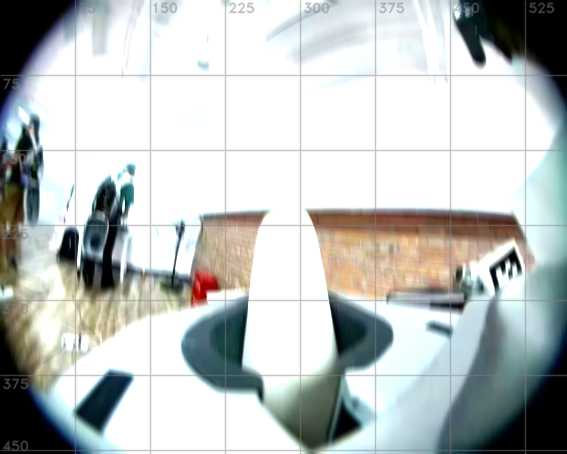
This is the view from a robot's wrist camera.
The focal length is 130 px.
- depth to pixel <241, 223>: 1.64m
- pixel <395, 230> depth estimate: 0.70m
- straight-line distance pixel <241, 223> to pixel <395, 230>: 1.56m
